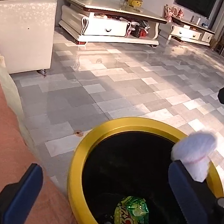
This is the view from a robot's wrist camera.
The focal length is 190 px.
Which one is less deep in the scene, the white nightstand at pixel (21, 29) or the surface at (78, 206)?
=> surface at (78, 206)
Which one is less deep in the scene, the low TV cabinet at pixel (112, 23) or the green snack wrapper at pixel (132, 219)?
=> green snack wrapper
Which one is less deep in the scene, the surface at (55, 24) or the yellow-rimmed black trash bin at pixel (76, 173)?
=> yellow-rimmed black trash bin at pixel (76, 173)
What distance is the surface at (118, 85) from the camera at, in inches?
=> 59.8
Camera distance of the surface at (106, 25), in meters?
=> 1.947
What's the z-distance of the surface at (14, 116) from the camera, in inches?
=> 13.5
